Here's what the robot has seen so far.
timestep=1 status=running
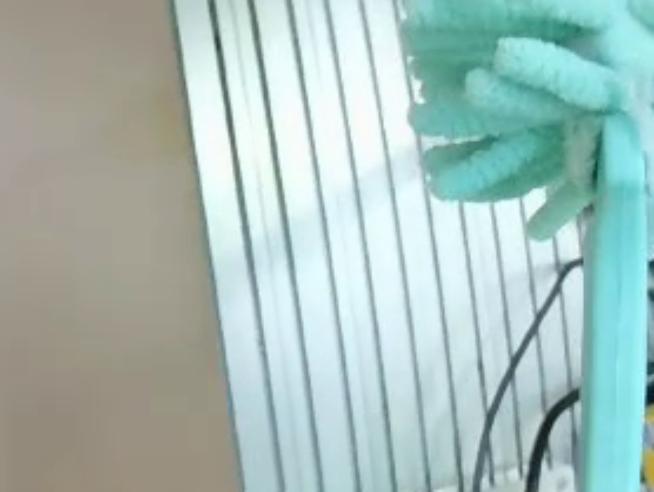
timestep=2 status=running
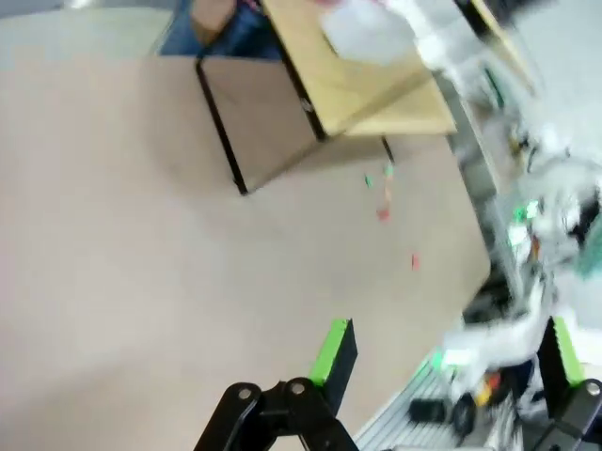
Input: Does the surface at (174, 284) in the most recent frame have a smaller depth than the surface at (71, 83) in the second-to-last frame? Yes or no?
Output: Yes
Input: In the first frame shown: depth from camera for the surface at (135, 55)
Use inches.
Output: 17.9
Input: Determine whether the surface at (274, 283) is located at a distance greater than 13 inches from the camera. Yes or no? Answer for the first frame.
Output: Yes
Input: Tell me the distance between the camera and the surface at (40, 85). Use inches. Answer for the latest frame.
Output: 10.7
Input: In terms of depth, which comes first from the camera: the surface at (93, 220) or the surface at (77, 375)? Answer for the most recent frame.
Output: surface at (77, 375)
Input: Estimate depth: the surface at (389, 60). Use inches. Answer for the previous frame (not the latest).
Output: 22.3
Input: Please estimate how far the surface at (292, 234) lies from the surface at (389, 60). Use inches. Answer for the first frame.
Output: 5.8
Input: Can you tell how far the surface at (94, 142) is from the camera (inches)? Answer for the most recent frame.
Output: 12.6
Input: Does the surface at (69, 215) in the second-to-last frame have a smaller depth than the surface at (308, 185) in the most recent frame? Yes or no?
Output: Yes
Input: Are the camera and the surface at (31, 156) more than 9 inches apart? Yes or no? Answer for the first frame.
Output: Yes
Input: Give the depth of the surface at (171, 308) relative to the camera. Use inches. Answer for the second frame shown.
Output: 13.4
